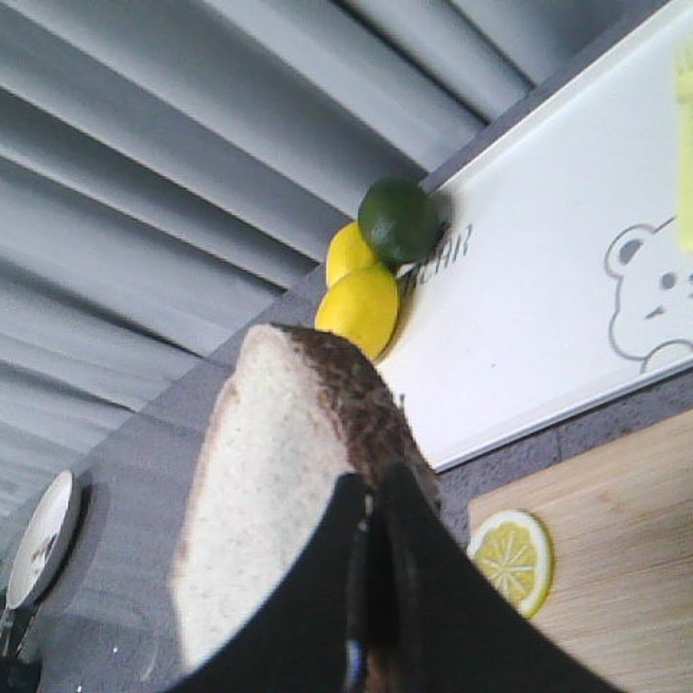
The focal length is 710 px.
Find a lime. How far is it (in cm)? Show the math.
Location: (397, 217)
Edge pixels: (367, 191), (428, 252)
Span in pixels = √((428 - 367)² + (252 - 191)²) = 86 px
Real span ≈ 7.2 cm
Distance from the camera = focal length × real span / span in pixels = 710 × 7.2 / 86 = 59.4 cm
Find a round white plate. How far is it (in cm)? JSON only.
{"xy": [45, 542], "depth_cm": 113.2}
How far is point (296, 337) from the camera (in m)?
0.159
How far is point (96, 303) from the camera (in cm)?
91.9
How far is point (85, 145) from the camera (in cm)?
70.6
